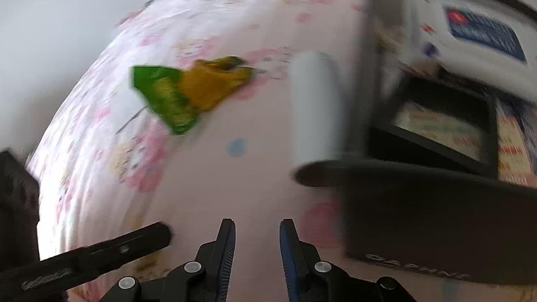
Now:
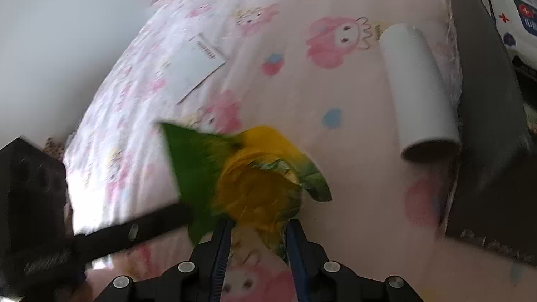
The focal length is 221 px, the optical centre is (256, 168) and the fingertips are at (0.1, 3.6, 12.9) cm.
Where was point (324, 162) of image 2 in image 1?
[224, 189]
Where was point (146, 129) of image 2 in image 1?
[89, 155]
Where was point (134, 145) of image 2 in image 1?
[80, 170]
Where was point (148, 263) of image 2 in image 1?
[92, 291]
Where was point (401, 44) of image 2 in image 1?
[306, 72]
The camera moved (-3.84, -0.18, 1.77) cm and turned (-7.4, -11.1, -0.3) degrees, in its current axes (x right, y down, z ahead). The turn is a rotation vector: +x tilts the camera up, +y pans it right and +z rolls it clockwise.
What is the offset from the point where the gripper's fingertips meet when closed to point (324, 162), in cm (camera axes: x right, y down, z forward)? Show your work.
Match in image 1: (224, 189)
Lens distortion: small
Corrected for the turn = (224, 189) rotated by (7.4, 11.1, 0.3) degrees = (267, 160)
Shift in x = 267 − 324 = -57 px
Pixels from centre = 267 − 256 = 11 px
Depth = (focal length × move right − pixels from centre × move ahead) ÷ shift = (221 × (-3.84) − 11 × 1.77) ÷ (-57) = (-848.64 − 19.47) ÷ (-57) = -868.11 ÷ (-57) = 15.2 cm
Right of the camera = (x − centre x) × depth ÷ focal length = (324 − 256) × 15.2 ÷ 221 = 4.7 cm
Down from the camera = (y − centre y) × depth ÷ focal length = (162 − 168) × 15.2 ÷ 221 = -0.4 cm
From the fingertips = (right, down, depth) − fingertips = (4.7, -0.4, 15.2) − (0.1, 3.6, 12.9) = (4.6, -4.0, 2.3) cm
If I closed now, would that point be between the fingertips? no
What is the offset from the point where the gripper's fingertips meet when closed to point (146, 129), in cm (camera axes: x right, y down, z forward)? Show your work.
Match in image 1: (89, 155)
Lens distortion: too large to triangulate
Depth by eye ≈ 29.1 cm
Right of the camera ≈ -16.2 cm
Down from the camera ≈ -5.6 cm
From the fingertips = (right, down, depth) − fingertips = (-16.2, -5.6, 29.1) − (0.1, 3.6, 12.9) = (-16.3, -9.2, 16.2) cm
If I closed now, would that point be between the fingertips? no
